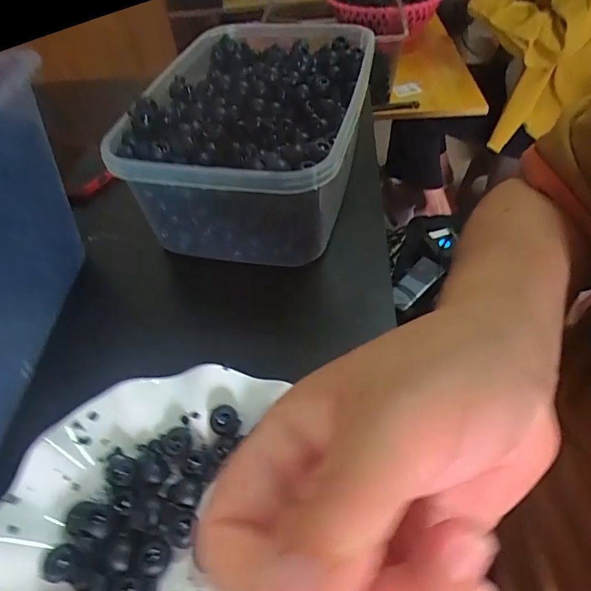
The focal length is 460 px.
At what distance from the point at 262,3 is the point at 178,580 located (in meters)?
1.65

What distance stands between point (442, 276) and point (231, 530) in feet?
2.56

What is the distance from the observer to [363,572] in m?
0.10

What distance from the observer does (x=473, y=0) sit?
0.95 metres

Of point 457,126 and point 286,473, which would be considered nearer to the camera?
point 286,473

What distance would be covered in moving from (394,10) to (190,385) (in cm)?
118.2

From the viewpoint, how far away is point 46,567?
8.11 inches

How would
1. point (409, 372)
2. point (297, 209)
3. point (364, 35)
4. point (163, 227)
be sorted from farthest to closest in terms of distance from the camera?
1. point (364, 35)
2. point (163, 227)
3. point (297, 209)
4. point (409, 372)

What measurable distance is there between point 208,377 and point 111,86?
51.1 cm

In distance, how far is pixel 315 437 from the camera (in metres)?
0.13

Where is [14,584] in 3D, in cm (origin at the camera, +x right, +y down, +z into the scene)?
(-12.5, 12.8, 20.3)

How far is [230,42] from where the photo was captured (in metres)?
0.43

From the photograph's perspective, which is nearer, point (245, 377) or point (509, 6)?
point (245, 377)

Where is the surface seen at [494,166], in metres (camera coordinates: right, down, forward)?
(0.480, -0.310, 1.104)

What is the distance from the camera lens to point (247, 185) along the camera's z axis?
0.28 metres

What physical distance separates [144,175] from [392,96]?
2.878ft

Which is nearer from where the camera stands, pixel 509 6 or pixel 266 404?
pixel 266 404

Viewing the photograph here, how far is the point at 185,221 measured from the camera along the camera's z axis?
1.065 ft

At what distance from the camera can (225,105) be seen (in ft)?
1.23

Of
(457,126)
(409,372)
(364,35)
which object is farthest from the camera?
(457,126)

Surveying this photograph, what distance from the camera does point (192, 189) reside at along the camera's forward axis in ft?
0.95

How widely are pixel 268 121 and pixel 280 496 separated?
0.31m

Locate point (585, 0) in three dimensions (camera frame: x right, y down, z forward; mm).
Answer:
(512, -521, 808)
